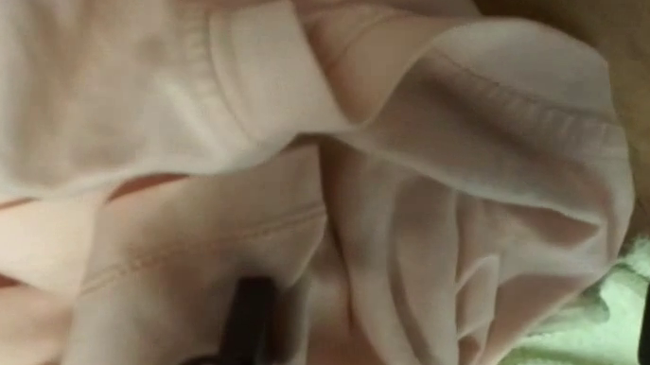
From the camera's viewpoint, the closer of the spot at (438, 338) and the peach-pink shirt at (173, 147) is the peach-pink shirt at (173, 147).
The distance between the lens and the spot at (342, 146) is 14.9 centimeters.
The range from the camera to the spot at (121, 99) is 12.9 centimeters.
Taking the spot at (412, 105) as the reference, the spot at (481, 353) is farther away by 3.8 centimeters.
